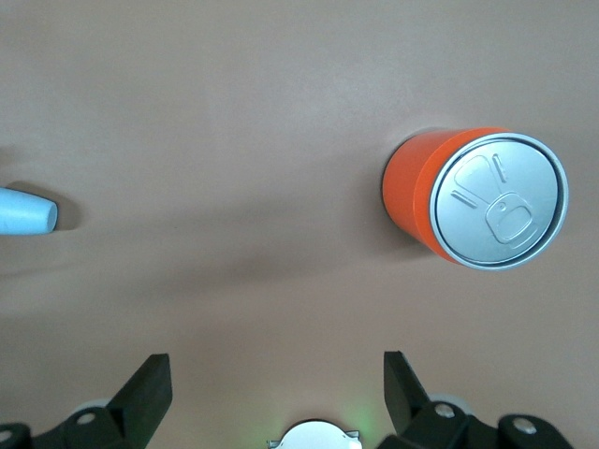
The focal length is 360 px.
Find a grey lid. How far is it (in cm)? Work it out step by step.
Location: (500, 194)
Endpoints: (431, 201), (566, 201)
Size in the image = 566 - 431 = 135 px
True size ~ 16.5 cm
Depth = focal length * true size / size in the image = 360 * 16.5 / 135 = 44.0 cm
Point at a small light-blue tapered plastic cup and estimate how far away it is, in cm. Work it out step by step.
Location: (28, 214)
Endpoints: (29, 194), (29, 234)
Size in the image = 234 - 194 = 40 px
True size ~ 6.4 cm
Depth = focal length * true size / size in the image = 360 * 6.4 / 40 = 57.6 cm
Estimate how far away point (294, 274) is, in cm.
64.9
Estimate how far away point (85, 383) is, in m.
0.691
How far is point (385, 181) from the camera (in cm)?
59.1
